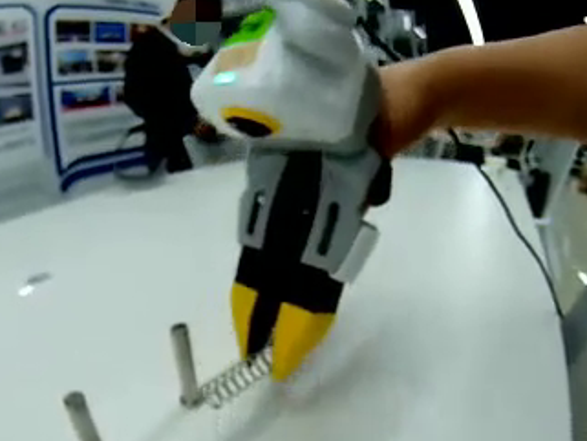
Please compute the straight-line distance between the surface at [359, 392] and the surface at [24, 112]. In meters, please.
About 2.26 metres.
in the picture how much farther away the surface at [24, 112] is than the surface at [359, 392]
In meters, please.
About 1.50 metres.
From the camera's point of view, which is nearer: the surface at [501, 97] or the surface at [32, 350]?
The surface at [501, 97].
What distance is there between the surface at [319, 249] and the surface at [361, 352], in meters?
About 0.13 metres.
how far the surface at [32, 350] from the surface at [501, 97]
In meters, please.
About 0.41 metres.
Work out how far the surface at [448, 277] is from the camera's viewpoint. In meters, please.
About 0.42 metres.
